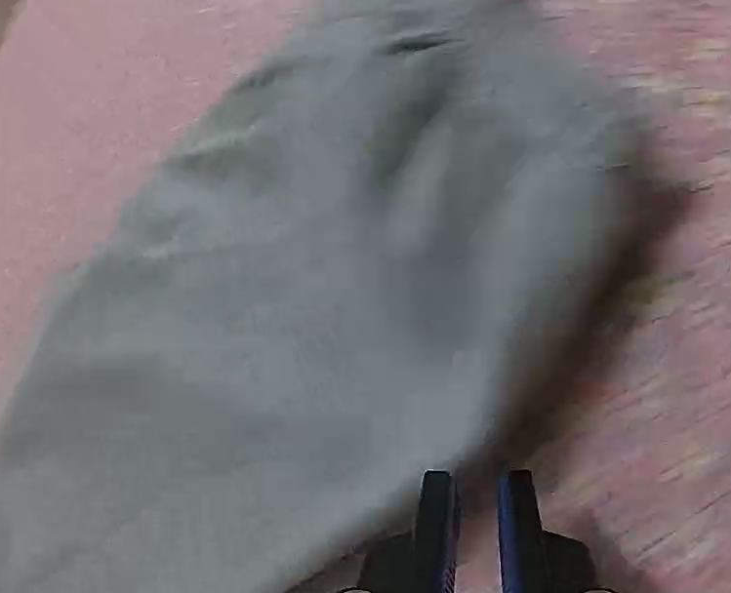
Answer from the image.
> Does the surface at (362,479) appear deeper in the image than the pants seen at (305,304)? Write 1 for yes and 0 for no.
0
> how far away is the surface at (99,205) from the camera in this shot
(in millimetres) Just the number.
362
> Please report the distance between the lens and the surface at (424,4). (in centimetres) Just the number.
20.5
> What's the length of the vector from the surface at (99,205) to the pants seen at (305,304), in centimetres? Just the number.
24.1
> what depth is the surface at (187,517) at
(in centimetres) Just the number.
20.6
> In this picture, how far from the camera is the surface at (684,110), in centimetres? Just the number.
13.3
